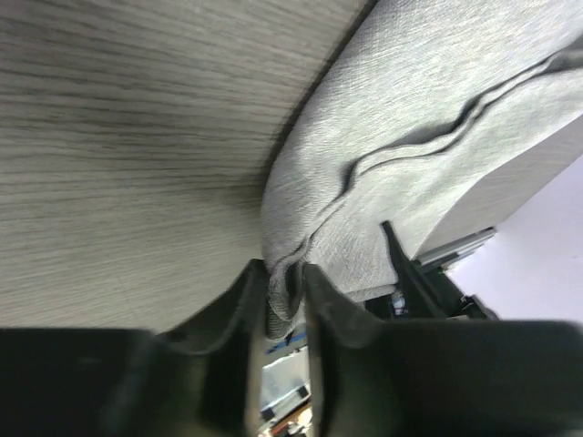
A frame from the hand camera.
Q1. Distance from the end of the fingers to the cloth located at (442,88), please. Report lengths in centimeters. Leave out the unit.
A1. 10.2

